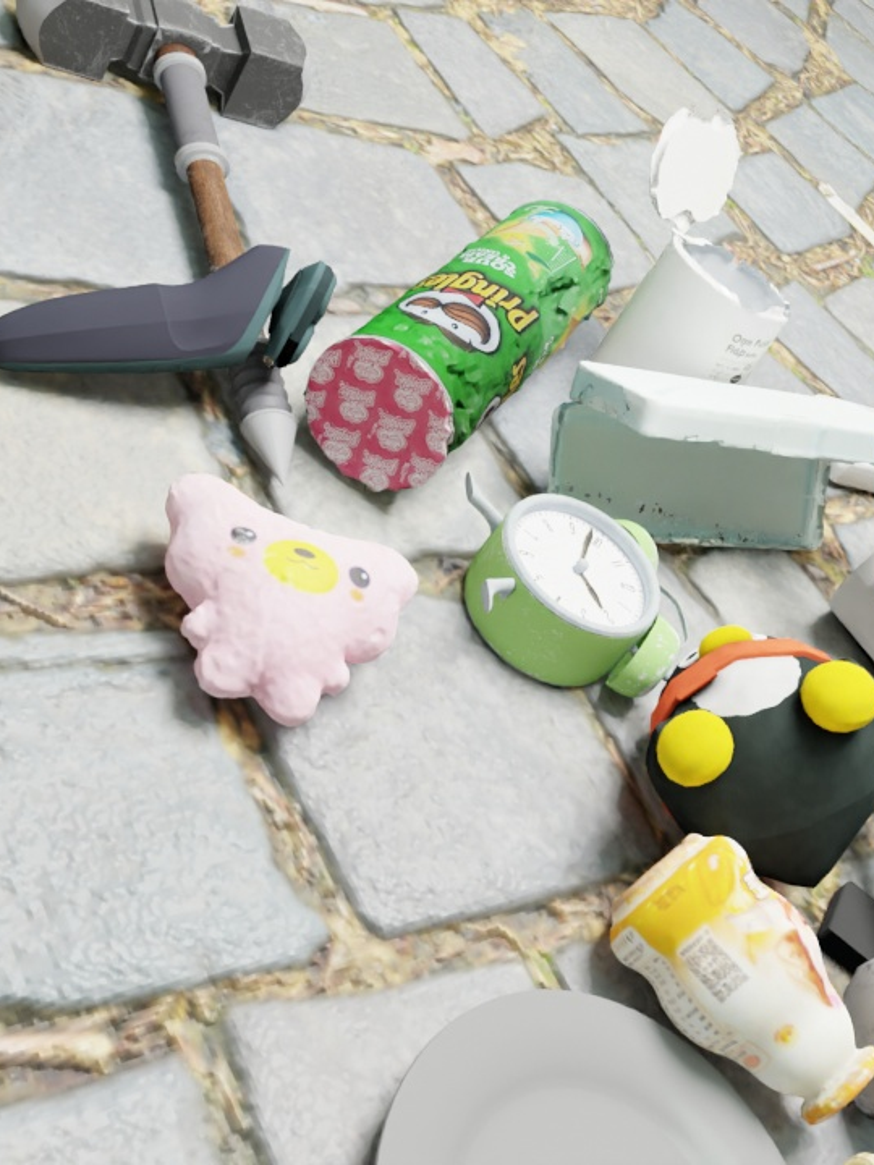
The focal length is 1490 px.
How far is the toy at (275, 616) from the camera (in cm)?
55.7
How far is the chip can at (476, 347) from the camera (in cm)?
72.7
